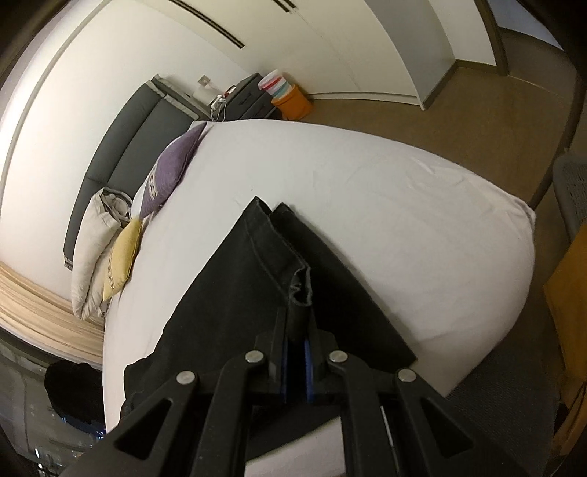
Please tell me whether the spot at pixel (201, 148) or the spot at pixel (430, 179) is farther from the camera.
the spot at pixel (201, 148)
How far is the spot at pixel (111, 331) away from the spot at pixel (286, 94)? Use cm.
213.2 cm
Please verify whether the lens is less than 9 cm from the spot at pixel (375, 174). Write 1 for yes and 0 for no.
0
